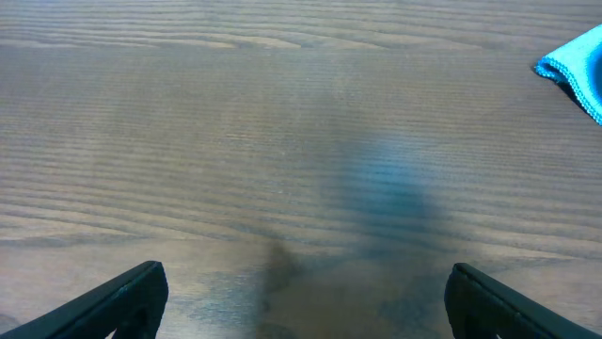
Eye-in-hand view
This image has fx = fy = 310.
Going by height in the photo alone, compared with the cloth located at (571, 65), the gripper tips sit lower.
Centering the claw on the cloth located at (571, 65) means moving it 20 centimetres right and 4 centimetres up.
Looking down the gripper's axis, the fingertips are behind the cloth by 17 centimetres.
